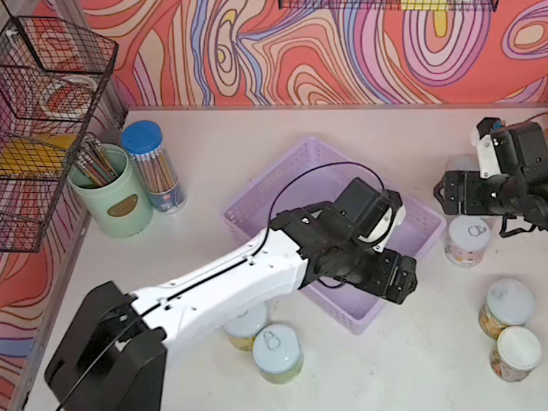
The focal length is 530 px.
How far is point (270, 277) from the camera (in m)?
0.537
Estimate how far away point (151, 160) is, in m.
0.922
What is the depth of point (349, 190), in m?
0.657
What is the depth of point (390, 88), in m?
1.233
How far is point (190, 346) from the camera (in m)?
0.476
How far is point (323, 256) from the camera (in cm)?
57.8
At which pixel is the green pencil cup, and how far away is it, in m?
(104, 180), 0.939 m
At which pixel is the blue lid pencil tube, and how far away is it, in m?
(144, 141), 0.906 m
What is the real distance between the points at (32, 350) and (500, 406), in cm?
80.3
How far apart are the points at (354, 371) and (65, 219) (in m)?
0.645
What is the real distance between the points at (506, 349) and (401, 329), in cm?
17.9
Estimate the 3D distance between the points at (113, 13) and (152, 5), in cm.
8.2
